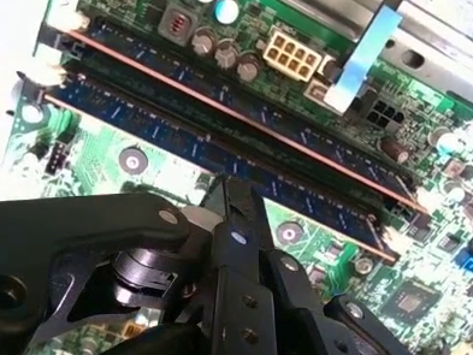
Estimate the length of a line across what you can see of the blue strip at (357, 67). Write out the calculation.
Physical size ≈ 3.6 cm
Opposite edges: (333, 107), (393, 11)
Size in pixels = √((393 − 333)² + (107 − 11)²) = 113 px
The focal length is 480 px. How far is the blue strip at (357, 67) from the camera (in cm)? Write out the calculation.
Distance from the camera = focal length × physical size ÷ size in pixels = 480 × 3.6 ÷ 113 = 15.3 cm
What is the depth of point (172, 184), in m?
0.202
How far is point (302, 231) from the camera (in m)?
0.211
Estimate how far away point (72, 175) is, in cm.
20.2
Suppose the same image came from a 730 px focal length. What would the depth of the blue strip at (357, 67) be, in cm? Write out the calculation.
Distance from the camera = focal length × physical size ÷ size in pixels = 730 × 3.6 ÷ 113 = 23.3 cm
